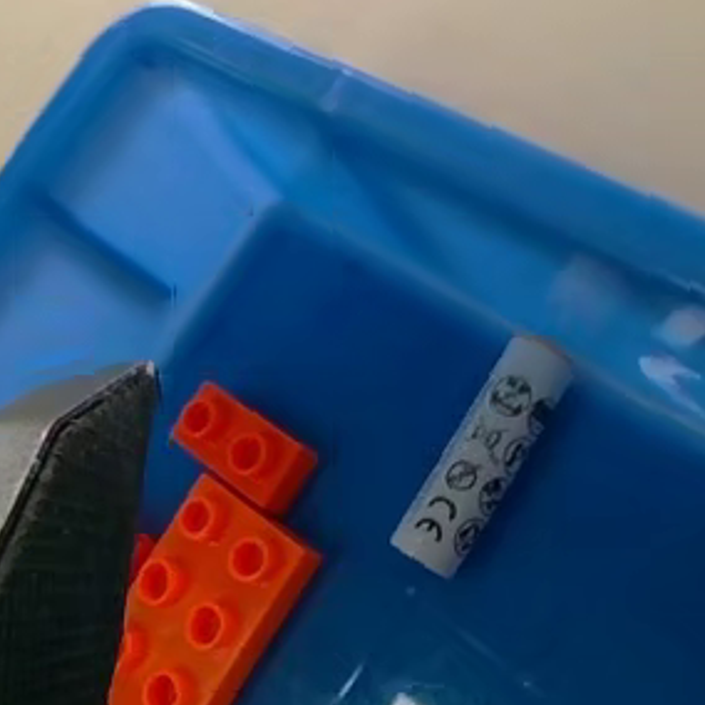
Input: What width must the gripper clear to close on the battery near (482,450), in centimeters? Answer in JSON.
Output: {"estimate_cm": 1.3}
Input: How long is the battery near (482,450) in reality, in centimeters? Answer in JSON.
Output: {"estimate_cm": 4.7}
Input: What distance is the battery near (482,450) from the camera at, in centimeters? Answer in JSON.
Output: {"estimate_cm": 18.4}
